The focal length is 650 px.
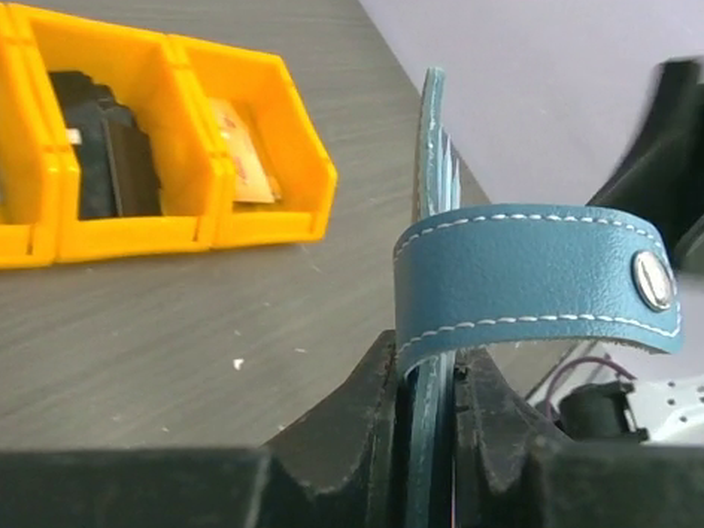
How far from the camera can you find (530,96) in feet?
2.829

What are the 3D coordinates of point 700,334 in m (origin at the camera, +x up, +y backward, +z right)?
(-0.095, -0.810, 0.467)

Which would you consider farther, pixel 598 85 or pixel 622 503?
pixel 598 85

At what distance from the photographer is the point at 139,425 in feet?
1.518

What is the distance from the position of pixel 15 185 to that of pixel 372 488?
448mm

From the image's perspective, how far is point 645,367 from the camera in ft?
2.839

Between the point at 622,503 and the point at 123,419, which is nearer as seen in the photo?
the point at 622,503

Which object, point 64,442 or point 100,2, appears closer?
point 64,442

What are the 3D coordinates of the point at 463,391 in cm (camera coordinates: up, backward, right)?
(-2.1, -10.4, 1.8)

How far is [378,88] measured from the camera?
883 millimetres

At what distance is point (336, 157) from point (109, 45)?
280mm

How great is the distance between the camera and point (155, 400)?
1.572ft

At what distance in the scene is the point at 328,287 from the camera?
638 mm

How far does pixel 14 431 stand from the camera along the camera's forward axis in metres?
0.417

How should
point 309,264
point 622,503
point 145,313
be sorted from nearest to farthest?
point 622,503 < point 145,313 < point 309,264

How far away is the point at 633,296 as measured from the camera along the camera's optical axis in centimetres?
9.5

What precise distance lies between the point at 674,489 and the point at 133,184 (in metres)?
0.540

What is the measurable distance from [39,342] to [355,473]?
1.428 ft

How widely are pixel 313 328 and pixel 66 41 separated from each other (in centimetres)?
30.2

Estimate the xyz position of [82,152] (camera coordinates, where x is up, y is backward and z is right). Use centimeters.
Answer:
(8.2, -50.4, -19.6)

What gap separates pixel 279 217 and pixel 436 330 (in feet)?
1.591

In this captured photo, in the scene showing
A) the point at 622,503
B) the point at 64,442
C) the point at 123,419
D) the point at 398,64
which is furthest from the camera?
the point at 398,64

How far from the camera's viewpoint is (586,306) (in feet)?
0.310
